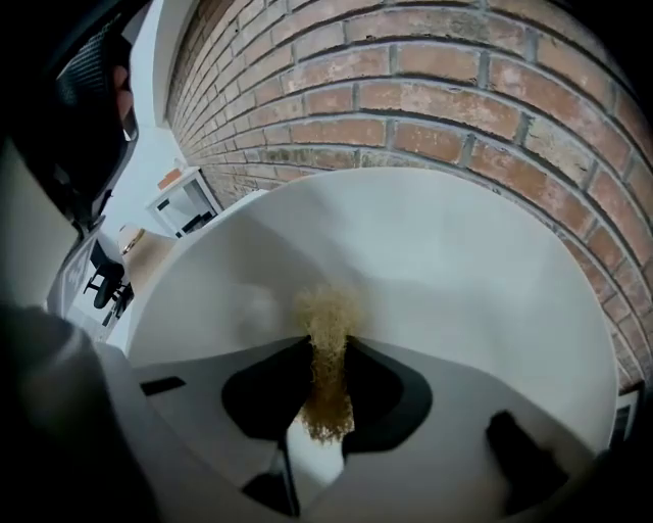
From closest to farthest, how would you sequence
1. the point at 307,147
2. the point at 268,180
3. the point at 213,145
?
the point at 307,147 < the point at 268,180 < the point at 213,145

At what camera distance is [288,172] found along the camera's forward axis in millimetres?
400

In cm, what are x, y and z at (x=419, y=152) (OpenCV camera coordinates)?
(13.1, -15.7, 17.5)

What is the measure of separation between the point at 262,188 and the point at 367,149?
1.628 ft

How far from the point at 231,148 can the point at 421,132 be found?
74.1 cm

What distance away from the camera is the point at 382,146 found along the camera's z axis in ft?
0.672

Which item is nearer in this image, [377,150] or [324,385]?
[324,385]

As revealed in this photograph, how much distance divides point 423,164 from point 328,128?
18.7cm

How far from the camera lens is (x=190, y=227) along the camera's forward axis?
7.102 ft

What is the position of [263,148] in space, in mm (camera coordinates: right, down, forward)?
(-203, -355, 400)

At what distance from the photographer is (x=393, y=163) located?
0.213 m

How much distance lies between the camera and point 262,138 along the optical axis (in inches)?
14.64

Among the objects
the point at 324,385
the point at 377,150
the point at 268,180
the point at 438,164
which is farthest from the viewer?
the point at 268,180

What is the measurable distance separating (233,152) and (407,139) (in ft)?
2.353

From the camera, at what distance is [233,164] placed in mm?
610

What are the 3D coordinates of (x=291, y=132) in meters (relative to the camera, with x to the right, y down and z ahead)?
(-0.088, -0.306, 0.297)

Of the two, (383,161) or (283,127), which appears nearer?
(383,161)

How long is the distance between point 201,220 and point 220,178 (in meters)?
2.007

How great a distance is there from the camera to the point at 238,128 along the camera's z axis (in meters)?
0.401

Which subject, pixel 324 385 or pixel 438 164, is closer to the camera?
pixel 324 385

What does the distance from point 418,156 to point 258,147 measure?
1.585 feet

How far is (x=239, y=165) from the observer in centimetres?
57.9

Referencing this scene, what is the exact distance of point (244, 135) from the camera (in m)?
0.411
